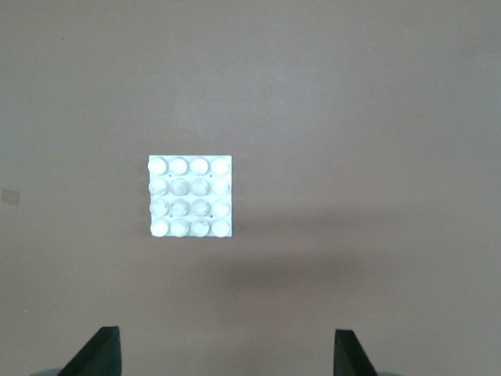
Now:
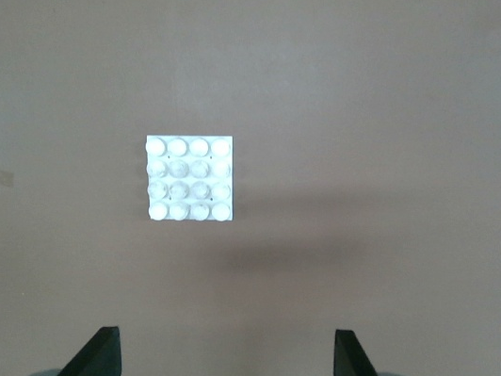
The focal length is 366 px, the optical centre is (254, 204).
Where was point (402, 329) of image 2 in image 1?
[400, 343]
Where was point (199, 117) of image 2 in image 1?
[199, 137]
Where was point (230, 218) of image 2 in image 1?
[229, 234]
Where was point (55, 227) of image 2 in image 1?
[59, 244]
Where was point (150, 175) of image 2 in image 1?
[152, 193]
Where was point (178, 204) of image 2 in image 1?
[179, 221]
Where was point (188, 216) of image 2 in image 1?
[189, 232]
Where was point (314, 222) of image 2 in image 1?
[311, 238]
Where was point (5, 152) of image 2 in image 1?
[12, 171]
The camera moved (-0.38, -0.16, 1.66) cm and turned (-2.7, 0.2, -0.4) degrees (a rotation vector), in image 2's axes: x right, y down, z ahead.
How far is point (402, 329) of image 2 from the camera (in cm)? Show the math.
Same point in image 1: (400, 343)
Lens distortion: small
Without the rotation = (400, 343) rotated by (2.7, -0.2, 0.4) degrees = (395, 324)
Disparity in x = 395 − 402 = -7 px, too small to triangulate
Depth ≈ 59.9 cm
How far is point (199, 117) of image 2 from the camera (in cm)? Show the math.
Same point in image 1: (199, 137)
Lens distortion: small
Without the rotation = (199, 137) rotated by (2.7, -0.2, 0.4) degrees = (198, 119)
Disparity in y = 119 − 117 = 2 px, too small to triangulate
Depth ≈ 54.0 cm
